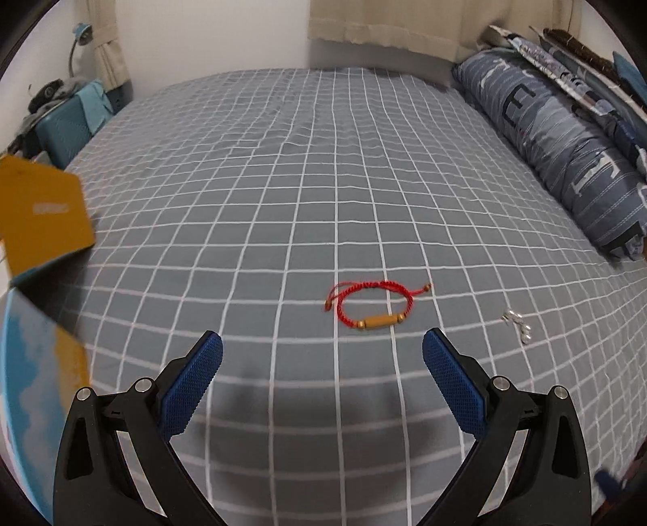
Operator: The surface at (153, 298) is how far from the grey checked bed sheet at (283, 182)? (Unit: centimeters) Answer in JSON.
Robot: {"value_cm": 23.7}
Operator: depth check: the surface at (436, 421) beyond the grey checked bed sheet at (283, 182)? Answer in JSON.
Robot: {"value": false}
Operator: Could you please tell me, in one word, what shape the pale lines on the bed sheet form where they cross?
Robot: Squares
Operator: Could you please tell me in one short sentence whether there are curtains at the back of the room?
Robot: Yes, there are beige curtains at the back.
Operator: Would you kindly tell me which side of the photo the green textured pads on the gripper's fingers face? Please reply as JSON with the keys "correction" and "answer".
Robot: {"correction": "The textured pads are blue, not green.", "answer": "The two pads face inward, towards each other and the middle of the photo."}
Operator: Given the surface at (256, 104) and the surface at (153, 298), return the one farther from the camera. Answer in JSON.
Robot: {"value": "surface at (256, 104)"}
